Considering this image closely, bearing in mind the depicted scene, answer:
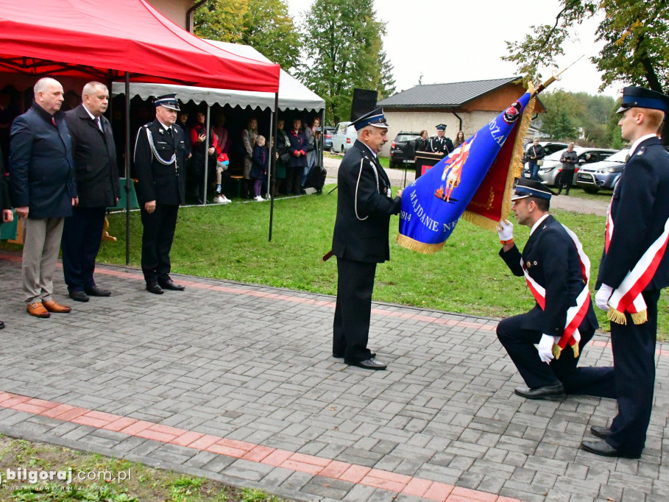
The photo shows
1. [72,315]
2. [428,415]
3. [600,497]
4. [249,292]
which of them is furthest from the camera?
[249,292]

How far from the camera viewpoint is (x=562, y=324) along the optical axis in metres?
4.76

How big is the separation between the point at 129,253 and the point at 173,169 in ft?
6.85

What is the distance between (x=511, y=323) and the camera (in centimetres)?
514

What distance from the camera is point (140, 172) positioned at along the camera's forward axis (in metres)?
7.48

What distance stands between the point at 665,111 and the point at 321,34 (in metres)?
56.5

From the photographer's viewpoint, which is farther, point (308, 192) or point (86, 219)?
point (308, 192)

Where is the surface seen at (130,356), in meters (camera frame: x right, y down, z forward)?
(-1.65, 0.86, 5.73)

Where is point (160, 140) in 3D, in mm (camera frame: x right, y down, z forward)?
(-1876, -1184, 7591)

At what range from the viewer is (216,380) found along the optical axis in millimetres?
5305

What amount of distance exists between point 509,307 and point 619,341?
3.81 meters

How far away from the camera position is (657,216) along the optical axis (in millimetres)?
4034

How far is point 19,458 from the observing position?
12.8 feet

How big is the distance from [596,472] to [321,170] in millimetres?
14751

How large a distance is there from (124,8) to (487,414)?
7533 millimetres

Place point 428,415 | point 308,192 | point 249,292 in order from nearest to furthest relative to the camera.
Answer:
1. point 428,415
2. point 249,292
3. point 308,192

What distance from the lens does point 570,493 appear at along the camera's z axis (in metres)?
3.78

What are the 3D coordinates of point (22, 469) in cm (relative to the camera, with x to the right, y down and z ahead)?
(-167, 117, 378)

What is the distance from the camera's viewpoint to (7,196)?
627 centimetres

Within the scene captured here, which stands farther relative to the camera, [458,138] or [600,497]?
[458,138]

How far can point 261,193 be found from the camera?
57.2ft

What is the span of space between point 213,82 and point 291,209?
6002mm

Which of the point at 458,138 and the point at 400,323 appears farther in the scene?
the point at 458,138
